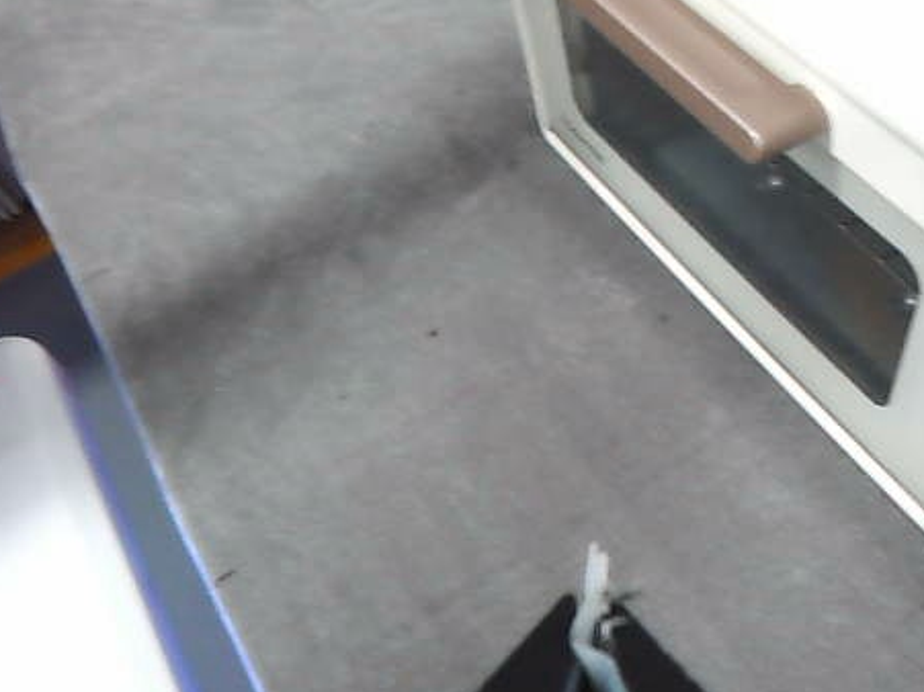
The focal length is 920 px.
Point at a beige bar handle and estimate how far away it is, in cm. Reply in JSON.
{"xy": [761, 113], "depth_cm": 26.6}
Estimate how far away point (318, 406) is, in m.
0.48
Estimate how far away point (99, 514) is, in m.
0.46
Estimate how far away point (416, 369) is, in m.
0.48
